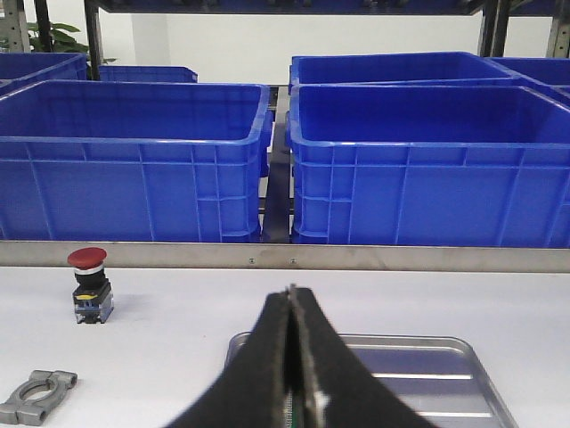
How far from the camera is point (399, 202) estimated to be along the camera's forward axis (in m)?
0.560

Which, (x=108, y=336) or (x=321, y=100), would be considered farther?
(x=321, y=100)

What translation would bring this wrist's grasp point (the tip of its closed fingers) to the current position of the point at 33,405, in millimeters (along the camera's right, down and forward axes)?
(-201, 128, 235)

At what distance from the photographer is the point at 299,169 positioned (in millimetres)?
553

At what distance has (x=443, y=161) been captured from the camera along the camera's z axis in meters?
0.531

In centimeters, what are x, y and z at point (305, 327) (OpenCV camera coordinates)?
(0.5, 2.6, 9.1)

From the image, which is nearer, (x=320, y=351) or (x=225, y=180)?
(x=320, y=351)

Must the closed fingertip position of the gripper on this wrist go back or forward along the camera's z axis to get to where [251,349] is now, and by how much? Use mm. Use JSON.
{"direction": "back", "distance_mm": 33}

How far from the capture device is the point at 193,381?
39.6 centimetres

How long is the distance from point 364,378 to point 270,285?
0.484 m

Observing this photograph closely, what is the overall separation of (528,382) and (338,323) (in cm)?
18.2

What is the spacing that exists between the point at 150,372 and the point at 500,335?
0.353 meters

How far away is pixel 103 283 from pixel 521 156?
0.497m

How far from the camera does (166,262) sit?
0.601 m

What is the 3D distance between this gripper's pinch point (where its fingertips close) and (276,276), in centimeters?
46.2

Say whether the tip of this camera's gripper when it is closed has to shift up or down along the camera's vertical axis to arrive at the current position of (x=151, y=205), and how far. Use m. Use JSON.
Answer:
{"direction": "up", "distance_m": 0.030}

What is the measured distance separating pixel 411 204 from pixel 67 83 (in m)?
0.646

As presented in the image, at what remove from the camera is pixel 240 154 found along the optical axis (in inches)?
21.01

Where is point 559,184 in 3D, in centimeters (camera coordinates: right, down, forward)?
(33.8, -2.4, 53.9)

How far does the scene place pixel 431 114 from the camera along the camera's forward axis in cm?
80.1

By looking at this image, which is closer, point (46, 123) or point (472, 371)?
point (472, 371)

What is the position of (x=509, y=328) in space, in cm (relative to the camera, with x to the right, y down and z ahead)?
(24.3, 13.3, 47.3)

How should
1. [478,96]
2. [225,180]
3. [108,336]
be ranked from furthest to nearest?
[478,96] > [225,180] > [108,336]

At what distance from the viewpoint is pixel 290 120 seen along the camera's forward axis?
60.6 centimetres

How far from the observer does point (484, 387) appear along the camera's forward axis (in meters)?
0.381

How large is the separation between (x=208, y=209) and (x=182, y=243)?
6.2cm

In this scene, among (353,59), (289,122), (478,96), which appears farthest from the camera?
(353,59)
